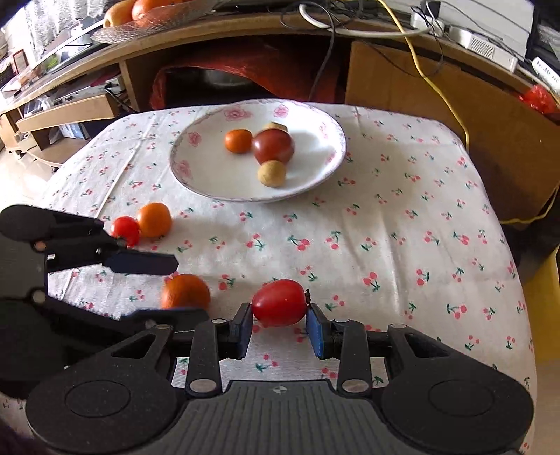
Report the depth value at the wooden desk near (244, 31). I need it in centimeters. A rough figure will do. 26
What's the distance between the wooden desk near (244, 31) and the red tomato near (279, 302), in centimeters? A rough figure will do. 35
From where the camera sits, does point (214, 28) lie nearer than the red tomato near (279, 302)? no
